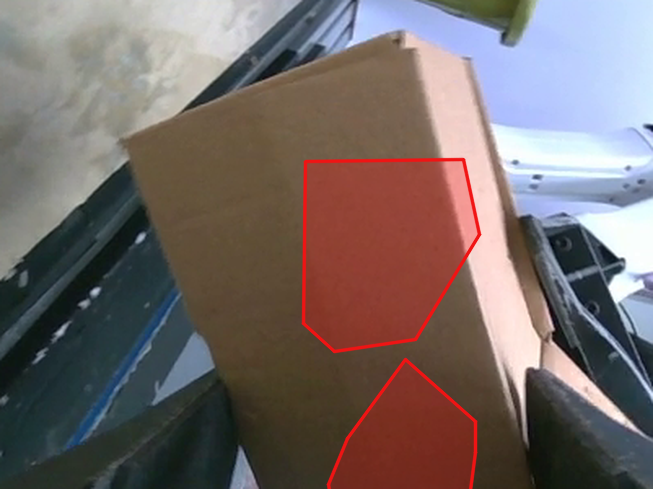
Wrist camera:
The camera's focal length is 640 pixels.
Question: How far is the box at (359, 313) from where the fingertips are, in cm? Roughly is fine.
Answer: 4

